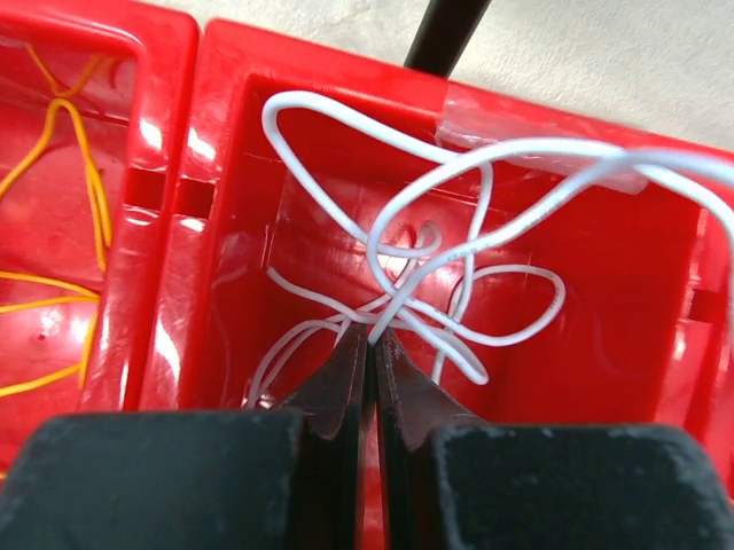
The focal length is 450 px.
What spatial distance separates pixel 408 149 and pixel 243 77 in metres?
0.04

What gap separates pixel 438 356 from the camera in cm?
16.9

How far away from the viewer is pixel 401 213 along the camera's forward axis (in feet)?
0.54

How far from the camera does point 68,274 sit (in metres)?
0.16

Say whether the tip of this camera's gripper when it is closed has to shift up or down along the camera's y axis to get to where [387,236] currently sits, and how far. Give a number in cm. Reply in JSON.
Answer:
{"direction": "up", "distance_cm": 3.5}

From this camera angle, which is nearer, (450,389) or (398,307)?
(398,307)

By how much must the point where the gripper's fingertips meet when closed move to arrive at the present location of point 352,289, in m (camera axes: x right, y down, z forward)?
(-0.007, -0.015, 0.017)

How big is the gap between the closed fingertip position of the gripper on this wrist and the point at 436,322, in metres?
0.03

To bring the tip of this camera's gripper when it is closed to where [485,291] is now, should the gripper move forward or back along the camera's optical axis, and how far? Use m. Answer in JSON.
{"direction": "forward", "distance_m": 0.022}

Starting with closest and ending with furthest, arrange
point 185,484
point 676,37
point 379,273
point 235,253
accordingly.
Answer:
point 185,484
point 235,253
point 379,273
point 676,37

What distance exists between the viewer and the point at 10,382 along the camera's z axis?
155 millimetres

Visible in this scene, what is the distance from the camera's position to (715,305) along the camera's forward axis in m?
0.10

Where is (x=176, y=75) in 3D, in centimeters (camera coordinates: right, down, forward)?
(-3.8, -3.9, 8.5)

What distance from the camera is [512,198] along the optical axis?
14.5cm

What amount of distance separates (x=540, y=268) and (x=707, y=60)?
0.11m

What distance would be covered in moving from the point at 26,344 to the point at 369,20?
0.550ft

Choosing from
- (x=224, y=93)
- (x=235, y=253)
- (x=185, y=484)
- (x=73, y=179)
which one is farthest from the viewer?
(x=73, y=179)

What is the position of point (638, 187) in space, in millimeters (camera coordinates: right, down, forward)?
(55, -20, 93)

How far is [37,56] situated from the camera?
0.313 feet

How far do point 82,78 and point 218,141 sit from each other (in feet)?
0.17

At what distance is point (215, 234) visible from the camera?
0.09 meters

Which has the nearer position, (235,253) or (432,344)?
(235,253)

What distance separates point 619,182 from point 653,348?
0.132ft

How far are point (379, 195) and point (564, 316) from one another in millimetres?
75

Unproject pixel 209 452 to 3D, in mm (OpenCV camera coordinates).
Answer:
(-12, 12, 32)

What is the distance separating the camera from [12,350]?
15.5 centimetres

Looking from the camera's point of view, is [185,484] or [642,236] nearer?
[185,484]
